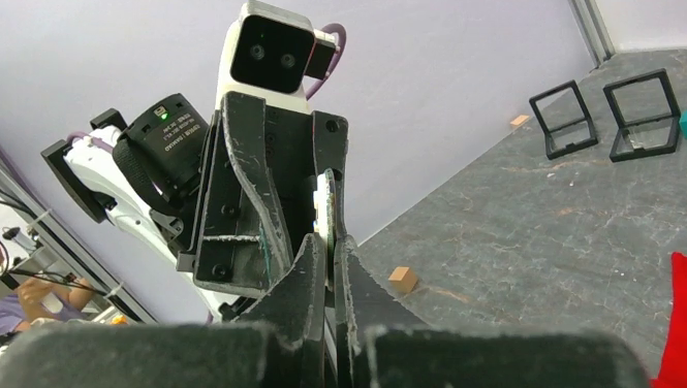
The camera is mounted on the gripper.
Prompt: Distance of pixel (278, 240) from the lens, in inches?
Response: 6.9 in

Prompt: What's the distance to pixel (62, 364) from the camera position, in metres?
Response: 0.032 m

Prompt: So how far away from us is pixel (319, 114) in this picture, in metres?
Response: 0.247 m

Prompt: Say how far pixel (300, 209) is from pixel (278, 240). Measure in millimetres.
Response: 52 mm

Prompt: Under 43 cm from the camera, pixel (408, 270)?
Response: no

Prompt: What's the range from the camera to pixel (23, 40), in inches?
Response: 26.3 in

